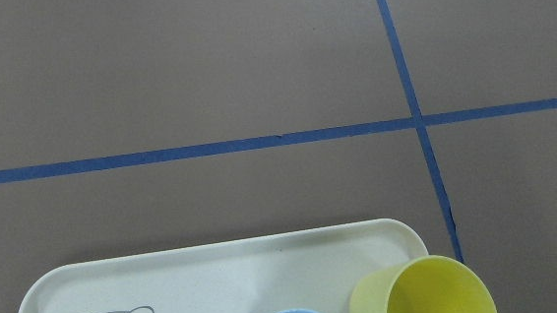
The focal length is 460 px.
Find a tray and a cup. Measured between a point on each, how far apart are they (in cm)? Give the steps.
Tray: pixel (225, 283), depth ≈ 34.4 cm
Cup: pixel (431, 290), depth ≈ 33.0 cm
Offset across the image ≈ 14.9 cm
Depth offset = 34.4 − 33.0 = 1.4 cm
Straight-line distance = √(offset across the image² + depth offset²) = √(14.9² + 1.4²) = 15.0 cm
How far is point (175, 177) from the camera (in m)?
0.367
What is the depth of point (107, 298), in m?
0.327
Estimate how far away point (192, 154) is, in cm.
37.6
